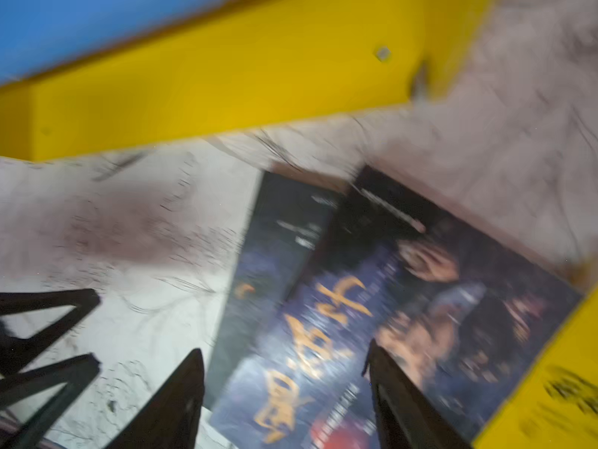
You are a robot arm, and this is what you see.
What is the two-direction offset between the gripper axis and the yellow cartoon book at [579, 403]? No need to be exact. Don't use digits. Seventeen centimetres to the right / seven centimetres down.
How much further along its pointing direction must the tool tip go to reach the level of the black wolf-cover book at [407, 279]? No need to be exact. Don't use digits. Seven centimetres.
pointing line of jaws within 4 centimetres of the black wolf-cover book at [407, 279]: No.
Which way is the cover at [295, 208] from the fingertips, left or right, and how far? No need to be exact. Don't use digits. One centimetre to the right.
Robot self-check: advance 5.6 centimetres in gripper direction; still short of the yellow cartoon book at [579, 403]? No.
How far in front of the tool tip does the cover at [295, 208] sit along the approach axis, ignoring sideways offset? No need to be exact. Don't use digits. Thirteen centimetres.
